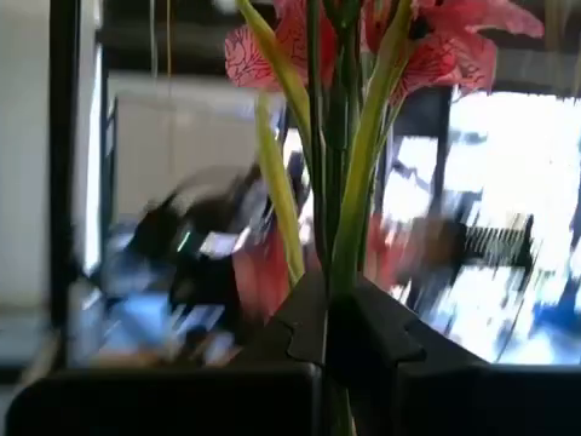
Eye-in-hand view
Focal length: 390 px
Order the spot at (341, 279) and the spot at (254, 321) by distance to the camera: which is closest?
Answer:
the spot at (341, 279)
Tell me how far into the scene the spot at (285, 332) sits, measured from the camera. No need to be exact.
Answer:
7 centimetres
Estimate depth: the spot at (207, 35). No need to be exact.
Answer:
273 centimetres
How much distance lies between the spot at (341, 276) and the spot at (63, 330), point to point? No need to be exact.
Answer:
72 centimetres
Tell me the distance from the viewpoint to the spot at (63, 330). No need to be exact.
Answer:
67 centimetres
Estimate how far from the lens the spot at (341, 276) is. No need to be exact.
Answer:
10 centimetres
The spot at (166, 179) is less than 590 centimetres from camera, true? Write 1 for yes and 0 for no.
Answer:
1
